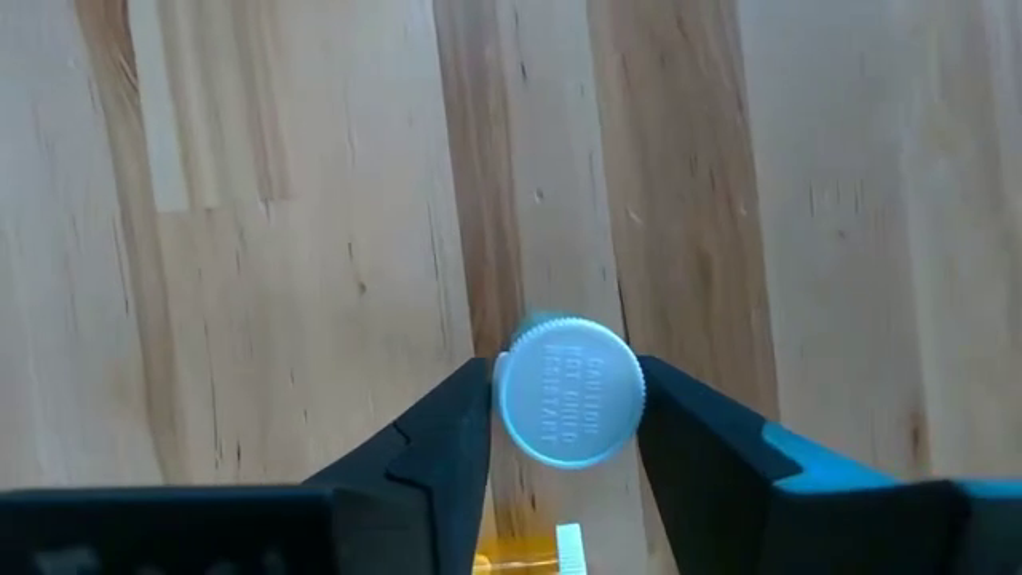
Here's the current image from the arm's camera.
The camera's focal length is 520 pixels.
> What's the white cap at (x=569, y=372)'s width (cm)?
2.6 centimeters wide.
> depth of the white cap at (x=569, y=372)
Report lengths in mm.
90 millimeters, roughly.
